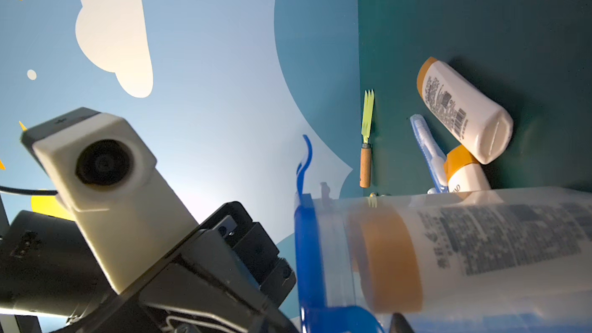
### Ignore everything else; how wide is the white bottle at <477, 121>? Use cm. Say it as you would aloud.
Three centimetres

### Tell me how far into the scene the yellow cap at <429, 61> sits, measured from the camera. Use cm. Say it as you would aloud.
Twenty-six centimetres

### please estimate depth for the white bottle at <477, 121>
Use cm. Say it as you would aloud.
Nineteen centimetres

